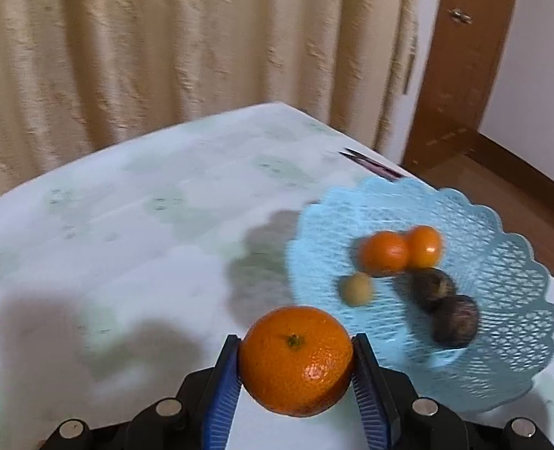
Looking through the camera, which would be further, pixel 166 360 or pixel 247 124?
pixel 247 124

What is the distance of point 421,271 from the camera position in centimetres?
25.7

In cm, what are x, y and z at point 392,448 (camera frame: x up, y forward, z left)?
(-4.8, 5.8, -2.5)

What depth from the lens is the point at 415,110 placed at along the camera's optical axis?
1.43 metres

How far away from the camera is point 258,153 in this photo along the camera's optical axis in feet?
1.40

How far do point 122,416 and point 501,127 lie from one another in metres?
2.60

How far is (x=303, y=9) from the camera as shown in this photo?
0.69m

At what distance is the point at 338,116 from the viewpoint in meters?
0.94

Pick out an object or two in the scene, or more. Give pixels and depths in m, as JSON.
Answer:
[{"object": "light blue lattice basket", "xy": [508, 280], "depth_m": 0.241}, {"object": "small yellowish fruit", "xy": [358, 288], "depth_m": 0.243}]

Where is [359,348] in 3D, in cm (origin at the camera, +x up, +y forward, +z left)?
(-4.0, 10.2, -2.7)

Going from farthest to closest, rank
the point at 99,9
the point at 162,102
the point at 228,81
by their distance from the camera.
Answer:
the point at 228,81 → the point at 162,102 → the point at 99,9

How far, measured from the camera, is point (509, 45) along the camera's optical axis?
1.64 metres

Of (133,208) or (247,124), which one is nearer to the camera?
(133,208)

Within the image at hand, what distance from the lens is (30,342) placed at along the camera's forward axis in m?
0.21

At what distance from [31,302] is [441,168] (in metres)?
2.22

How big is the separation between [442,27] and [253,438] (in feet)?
5.30

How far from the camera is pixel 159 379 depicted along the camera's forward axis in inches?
8.07

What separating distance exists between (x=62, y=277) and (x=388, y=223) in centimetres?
31.0
